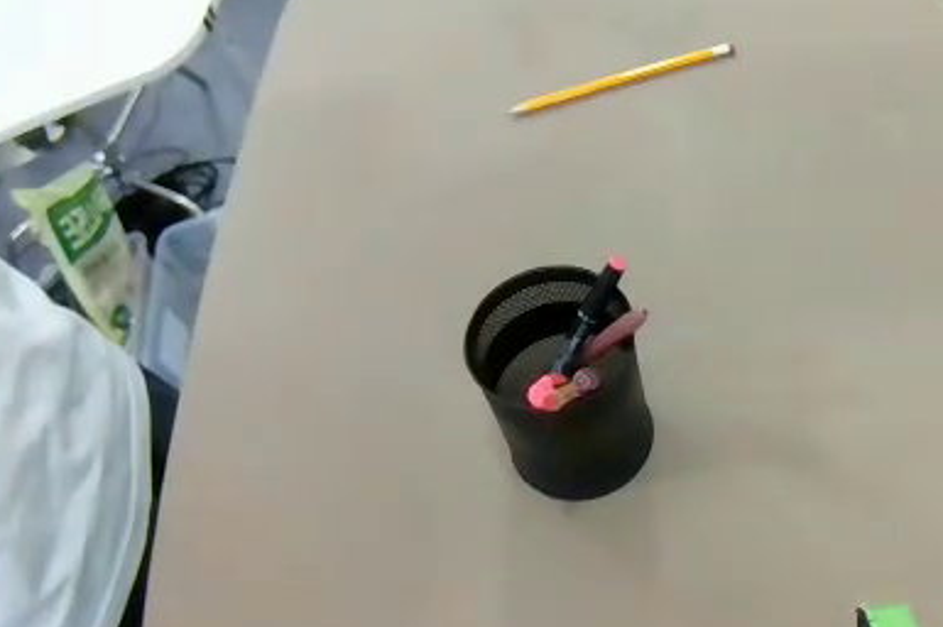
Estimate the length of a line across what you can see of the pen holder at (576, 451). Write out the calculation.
Real size: about 12.4 cm
Opposite edges: (514, 277), (613, 490)
Apparent size = sqrt((613 - 514)^2 + (490 - 277)^2) = 235 px
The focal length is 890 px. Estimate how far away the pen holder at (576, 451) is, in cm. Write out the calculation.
Depth = focal length * real size / apparent size = 890 * 12.4 / 235 = 47.0 cm
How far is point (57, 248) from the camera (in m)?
1.562
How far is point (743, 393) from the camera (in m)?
0.502
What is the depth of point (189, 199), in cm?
197.1
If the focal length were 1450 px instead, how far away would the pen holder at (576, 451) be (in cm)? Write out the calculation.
Depth = focal length * real size / apparent size = 1450 * 12.4 / 235 = 76.5 cm
